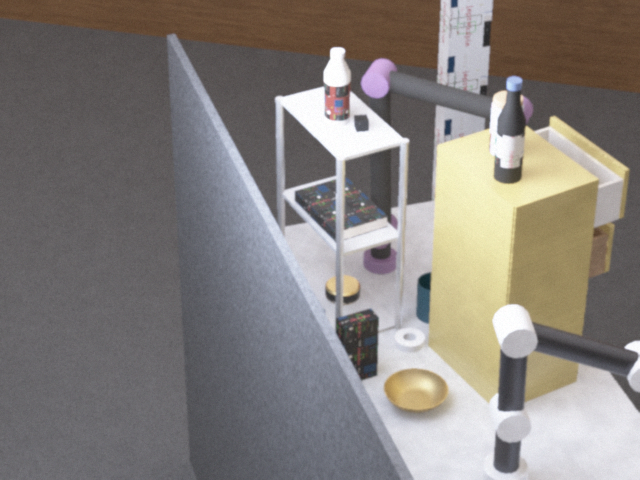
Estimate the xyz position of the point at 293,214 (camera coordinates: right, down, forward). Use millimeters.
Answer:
(-90, -87, 5789)

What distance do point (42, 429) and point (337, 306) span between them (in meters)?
1.328

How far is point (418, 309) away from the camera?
4.051 metres

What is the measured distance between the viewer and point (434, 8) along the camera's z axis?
21.352ft

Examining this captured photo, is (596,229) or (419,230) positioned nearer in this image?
(596,229)

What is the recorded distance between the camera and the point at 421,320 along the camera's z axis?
4.056 meters

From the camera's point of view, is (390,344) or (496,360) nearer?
(496,360)

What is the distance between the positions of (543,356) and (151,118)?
2.890 m

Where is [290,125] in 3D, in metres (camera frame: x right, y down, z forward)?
(-0.109, -0.425, 6.286)

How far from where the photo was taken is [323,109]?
3861mm

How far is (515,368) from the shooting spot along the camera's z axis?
11.162 ft

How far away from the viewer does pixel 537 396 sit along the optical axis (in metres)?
3.821

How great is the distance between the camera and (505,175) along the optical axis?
3.536 m

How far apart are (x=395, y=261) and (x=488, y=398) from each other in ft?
1.801

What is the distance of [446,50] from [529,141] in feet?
5.213

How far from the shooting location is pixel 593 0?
6.332 meters

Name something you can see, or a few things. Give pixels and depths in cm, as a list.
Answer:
- bottle [337,90]: 374.1 cm
- bowl [415,390]: 383.6 cm

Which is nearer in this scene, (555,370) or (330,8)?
(555,370)
